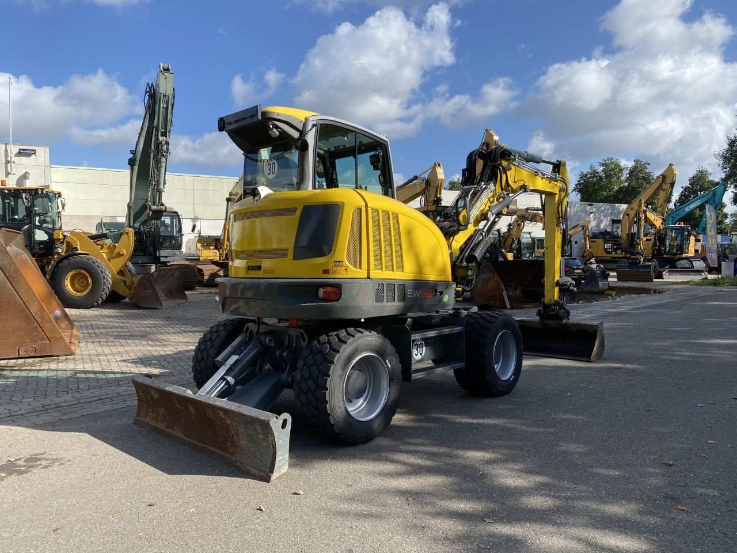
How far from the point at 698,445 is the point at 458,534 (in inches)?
104

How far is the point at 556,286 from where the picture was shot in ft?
28.1

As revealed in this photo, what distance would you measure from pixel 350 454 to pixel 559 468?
1613mm

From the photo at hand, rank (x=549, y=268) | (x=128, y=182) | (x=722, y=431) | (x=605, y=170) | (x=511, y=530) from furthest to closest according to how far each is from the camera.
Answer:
(x=605, y=170) > (x=128, y=182) > (x=549, y=268) > (x=722, y=431) > (x=511, y=530)

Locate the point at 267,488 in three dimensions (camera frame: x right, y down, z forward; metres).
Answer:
(-0.69, 1.46, 3.80)

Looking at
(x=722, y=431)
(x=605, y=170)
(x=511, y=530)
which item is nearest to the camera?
(x=511, y=530)

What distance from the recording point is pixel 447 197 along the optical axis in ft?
113

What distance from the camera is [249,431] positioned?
396 centimetres

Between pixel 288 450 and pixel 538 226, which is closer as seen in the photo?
pixel 288 450

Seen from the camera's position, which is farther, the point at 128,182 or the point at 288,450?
the point at 128,182

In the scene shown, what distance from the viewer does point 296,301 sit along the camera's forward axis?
462cm

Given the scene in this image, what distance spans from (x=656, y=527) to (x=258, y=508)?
240 cm

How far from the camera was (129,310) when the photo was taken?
14.1m

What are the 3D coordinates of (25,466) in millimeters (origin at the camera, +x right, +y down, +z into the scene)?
(-2656, 1467, 4273)

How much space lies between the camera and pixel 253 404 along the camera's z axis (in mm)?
4617

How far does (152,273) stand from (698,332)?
12.8 m

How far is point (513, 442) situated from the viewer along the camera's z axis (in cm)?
470

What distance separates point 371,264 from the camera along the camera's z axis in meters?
4.77

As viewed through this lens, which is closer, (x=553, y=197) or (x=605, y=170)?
(x=553, y=197)

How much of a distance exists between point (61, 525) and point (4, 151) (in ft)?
131

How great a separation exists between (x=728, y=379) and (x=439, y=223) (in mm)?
4179

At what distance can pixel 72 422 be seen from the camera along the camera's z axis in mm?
5355

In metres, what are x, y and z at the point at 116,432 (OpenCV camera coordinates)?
(-2.30, 1.42, 5.03)
